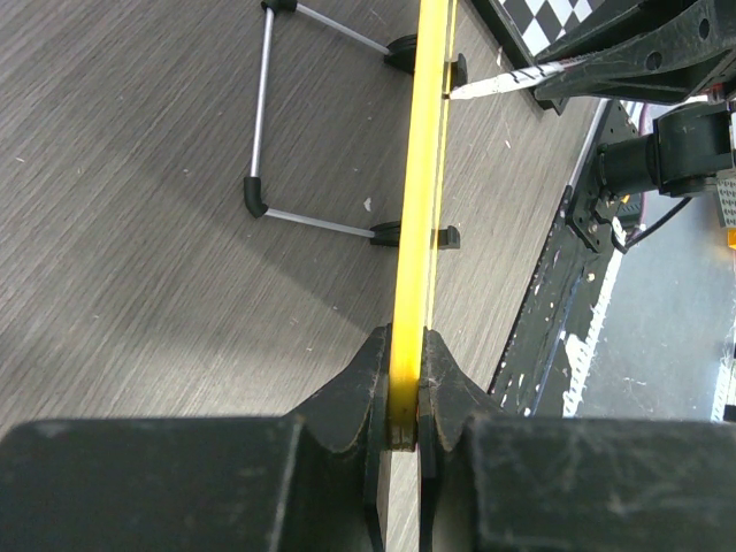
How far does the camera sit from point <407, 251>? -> about 10.8 centimetres
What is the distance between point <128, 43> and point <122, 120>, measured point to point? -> about 4.5 centimetres
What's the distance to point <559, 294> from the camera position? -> about 51.0 centimetres
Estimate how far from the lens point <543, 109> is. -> about 51.7 centimetres
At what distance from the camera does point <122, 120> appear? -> about 28.8 centimetres
